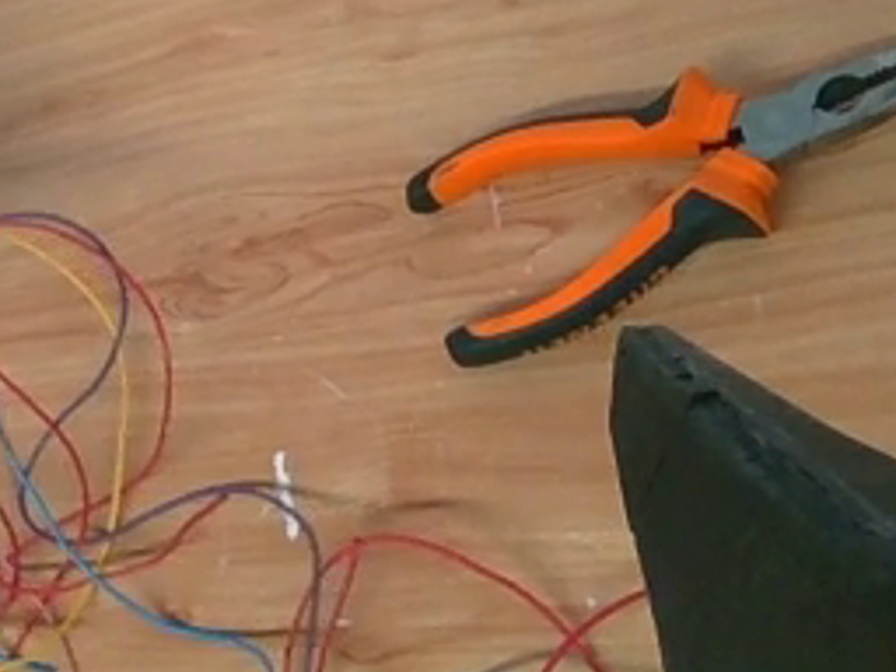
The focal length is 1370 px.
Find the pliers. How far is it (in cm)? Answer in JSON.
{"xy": [740, 134], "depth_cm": 35.2}
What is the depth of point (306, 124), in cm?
44.2
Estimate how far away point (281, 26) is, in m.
0.462
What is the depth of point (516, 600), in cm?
35.2
